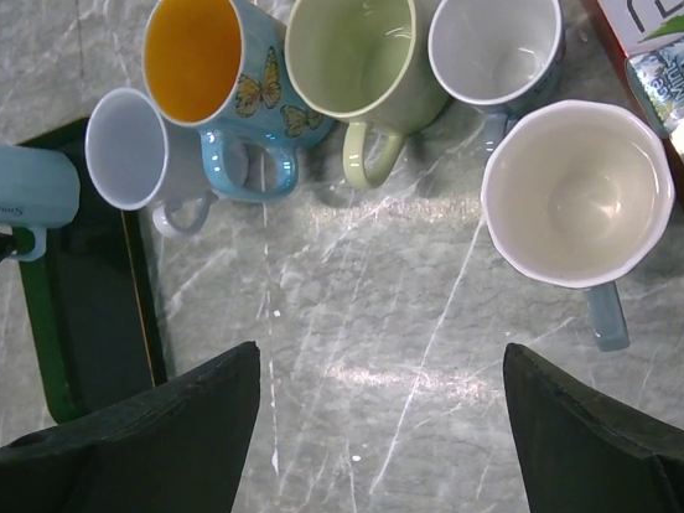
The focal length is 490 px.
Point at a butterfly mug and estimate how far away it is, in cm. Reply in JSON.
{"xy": [210, 62], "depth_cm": 32.6}
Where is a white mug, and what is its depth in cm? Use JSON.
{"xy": [578, 192], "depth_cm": 31.5}
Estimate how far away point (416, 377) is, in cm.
38.1
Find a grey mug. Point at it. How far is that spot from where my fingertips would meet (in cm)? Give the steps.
Where the fingertips would meet: at (380, 355), depth ≈ 14.9 cm
Grey mug: at (493, 43), depth ≈ 30.5 cm
Forward = object depth - fingertip depth = 30.5 - 14.9 = 15.6 cm
Right of the fingertips ≈ 6.6 cm
Down from the fingertips ≈ -17.7 cm
Straight-line distance = √(forward² + right² + down²) = √(15.6² + 6.6² + (-17.7)²) = 24.5 cm
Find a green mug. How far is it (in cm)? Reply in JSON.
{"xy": [358, 50], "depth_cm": 33.9}
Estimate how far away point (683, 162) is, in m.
0.258
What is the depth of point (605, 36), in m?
0.287
